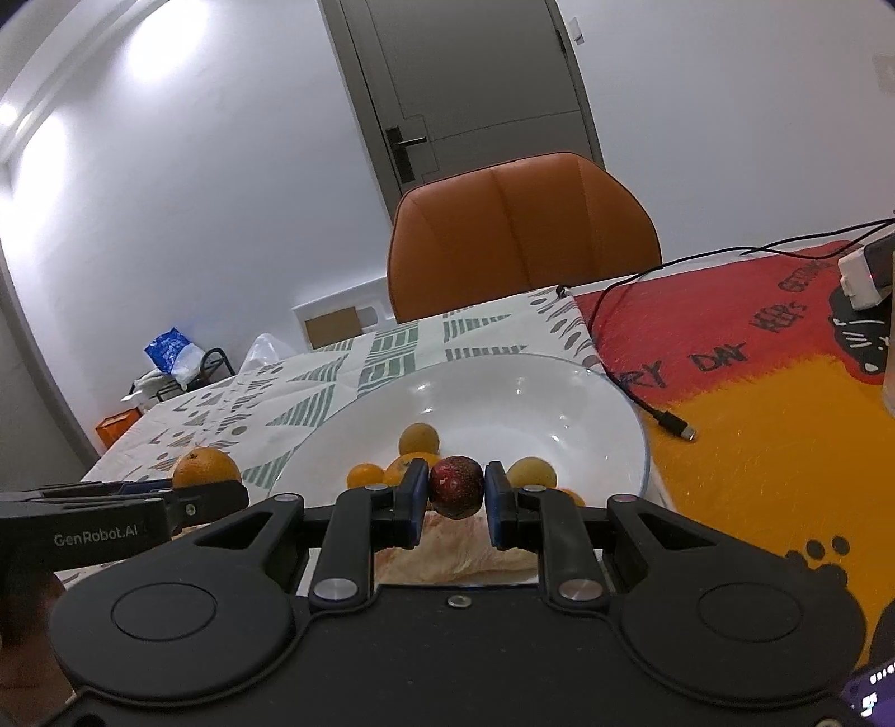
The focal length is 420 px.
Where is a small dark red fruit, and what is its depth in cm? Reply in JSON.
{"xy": [455, 478], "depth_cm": 12.2}
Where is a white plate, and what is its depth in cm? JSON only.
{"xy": [508, 410], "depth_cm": 26.9}
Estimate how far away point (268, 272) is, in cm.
168.1
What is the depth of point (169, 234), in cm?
156.6
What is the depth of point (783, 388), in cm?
22.6
